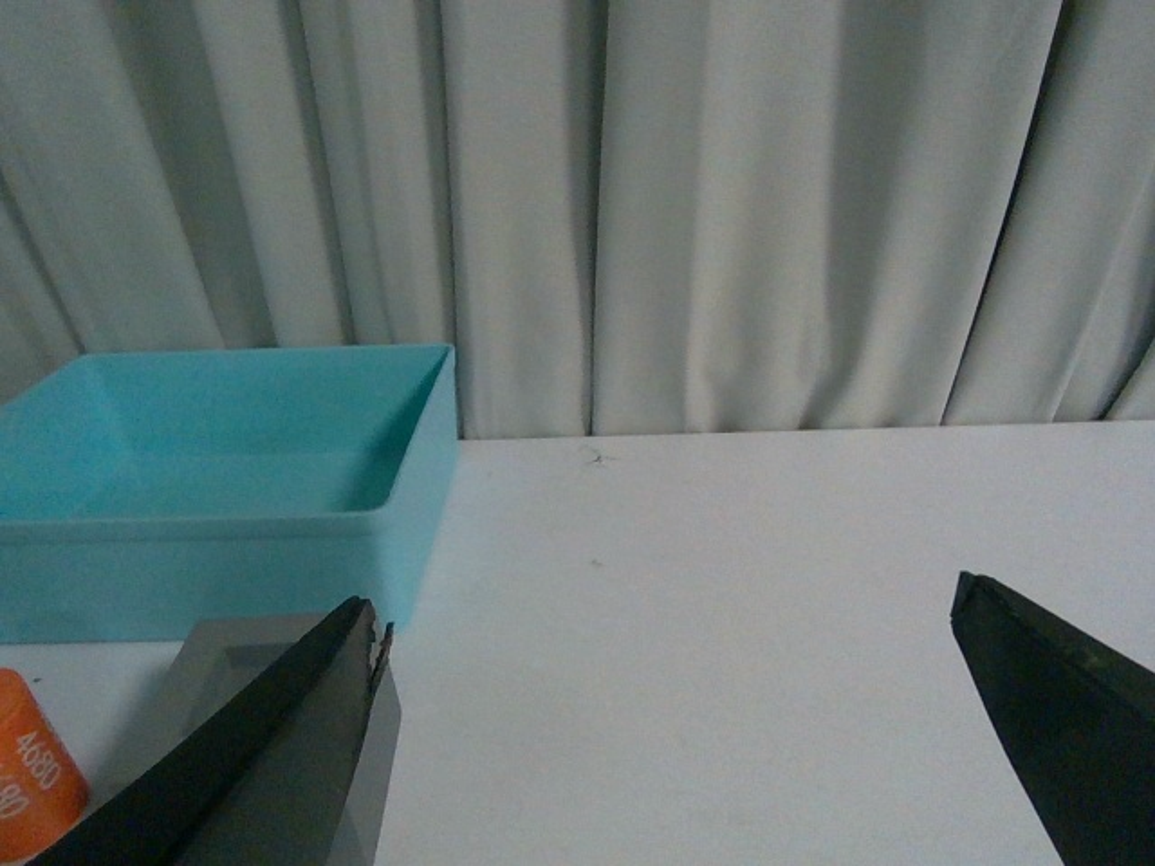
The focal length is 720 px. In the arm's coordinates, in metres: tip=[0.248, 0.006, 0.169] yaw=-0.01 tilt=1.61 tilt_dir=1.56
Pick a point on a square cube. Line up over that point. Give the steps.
Square cube: at (226, 659)
Spot straight below the gripper: below the picture
Gap right in the picture ≈ -0.184 m
Gap up in the picture ≈ 0.180 m
Picture right, in the arm's axes = (cos(yaw), sin(yaw)) = (cos(-0.01), sin(-0.01)) = (1.000, -0.010)
Picture up, in the arm's axes = (-sin(yaw), cos(yaw)) = (0.010, 1.000)
Move = gap right × picture right + gap up × picture up = -0.184 × (1.000, -0.010) + 0.180 × (0.010, 1.000) = (-0.182, 0.182) m
Target = tip + move = (0.248, 0.006) + (-0.182, 0.182) = (0.066, 0.188) m
Length of the move = √((-0.182)² + 0.182²) = 0.257 m
Lined up already (within 0.02 m)? 0.257 ≥ 0.02, so no
